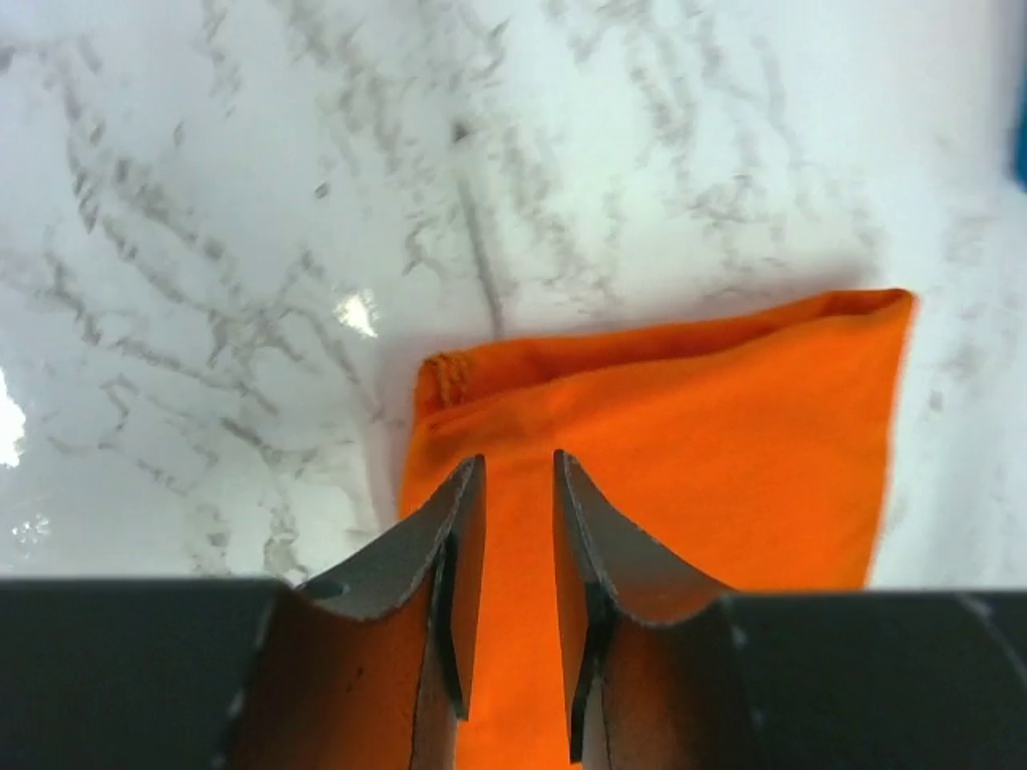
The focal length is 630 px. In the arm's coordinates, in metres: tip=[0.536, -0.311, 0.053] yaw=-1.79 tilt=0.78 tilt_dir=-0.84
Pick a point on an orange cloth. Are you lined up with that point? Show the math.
Orange cloth: at (732, 433)
Going straight down, the gripper lands at: (474, 438)
Gap right in the picture: about 0.093 m
Gap up in the picture: about -0.014 m
Picture right, in the arm's axes = (cos(yaw), sin(yaw)) = (cos(-1.79), sin(-1.79)) = (-0.217, -0.976)
Picture up, in the arm's axes = (-sin(yaw), cos(yaw)) = (0.976, -0.217)
Move = gap right * picture right + gap up * picture up = 0.093 * (-0.217, -0.976) + (-0.014) * (0.976, -0.217) = (-0.034, -0.088) m
New position = tip + move = (0.536, -0.311) + (-0.034, -0.088) = (0.502, -0.399) m
Distance to move = sqrt((-0.034)^2 + (-0.088)^2) = 0.094 m
Lined up (within 0.02 m)? 0.094 >= 0.02, so no
